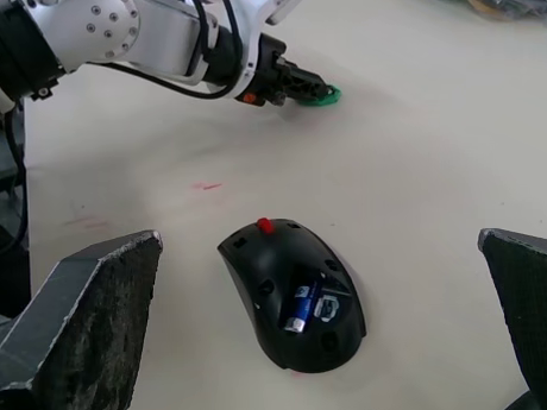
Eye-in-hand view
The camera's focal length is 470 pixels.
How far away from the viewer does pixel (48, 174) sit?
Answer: Approximately 37.5 cm
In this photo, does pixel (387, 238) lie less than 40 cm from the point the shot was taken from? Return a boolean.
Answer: True
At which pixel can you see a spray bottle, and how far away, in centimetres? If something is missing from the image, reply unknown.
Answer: unknown
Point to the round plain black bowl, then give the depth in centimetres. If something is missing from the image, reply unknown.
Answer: unknown
